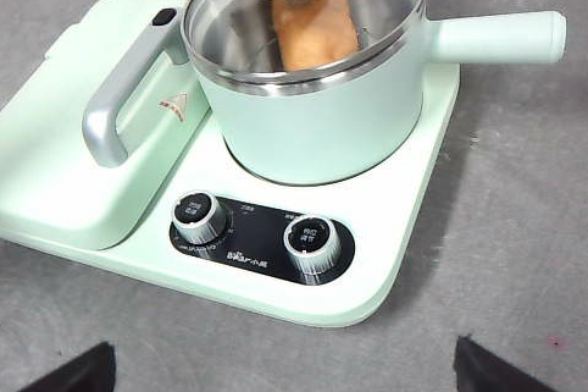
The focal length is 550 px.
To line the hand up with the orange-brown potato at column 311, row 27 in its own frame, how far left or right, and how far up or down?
17 millimetres right / 63 millimetres up

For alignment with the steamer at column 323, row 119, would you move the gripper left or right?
right

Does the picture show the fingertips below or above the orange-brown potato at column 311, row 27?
below

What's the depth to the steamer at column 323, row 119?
329 millimetres

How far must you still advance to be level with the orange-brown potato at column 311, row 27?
265 millimetres

